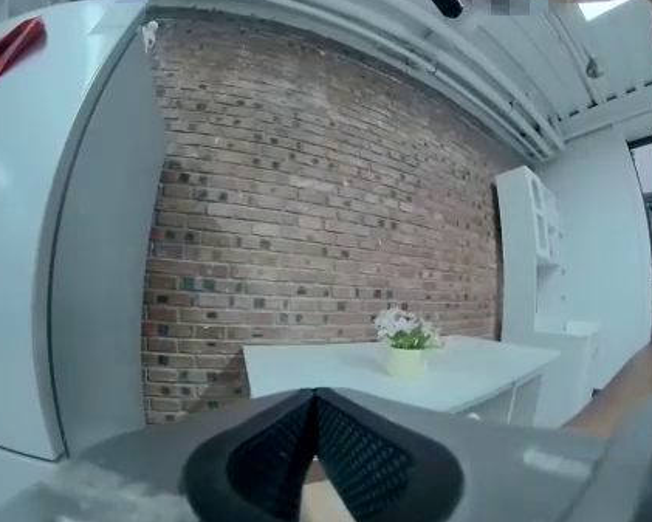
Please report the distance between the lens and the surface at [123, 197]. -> 42.4 cm
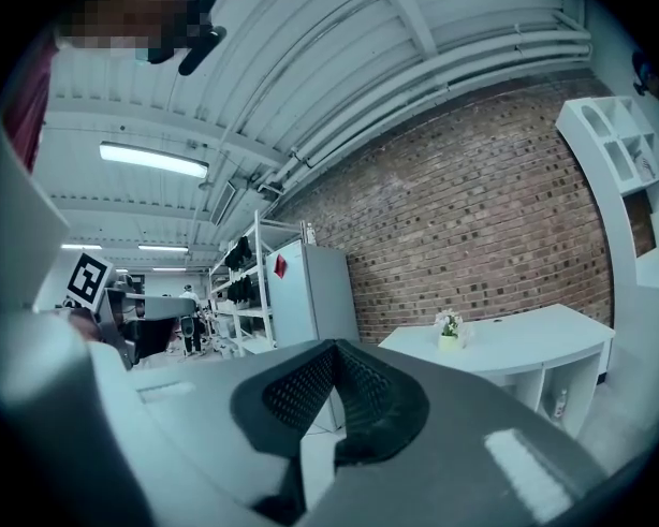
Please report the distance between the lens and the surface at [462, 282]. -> 89.0 cm
